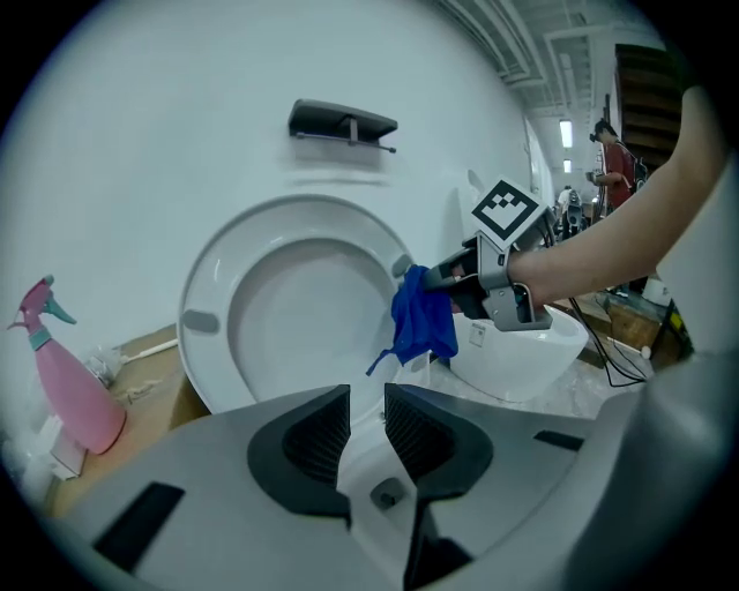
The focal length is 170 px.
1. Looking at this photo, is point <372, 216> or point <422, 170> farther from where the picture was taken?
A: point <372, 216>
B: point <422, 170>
B: point <422, 170>
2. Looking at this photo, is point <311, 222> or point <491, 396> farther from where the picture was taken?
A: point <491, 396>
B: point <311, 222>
A: point <491, 396>
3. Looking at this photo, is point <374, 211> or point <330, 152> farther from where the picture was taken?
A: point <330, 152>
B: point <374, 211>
B: point <374, 211>
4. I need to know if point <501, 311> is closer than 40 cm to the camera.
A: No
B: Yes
B: Yes
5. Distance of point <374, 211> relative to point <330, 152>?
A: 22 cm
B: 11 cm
A: 22 cm
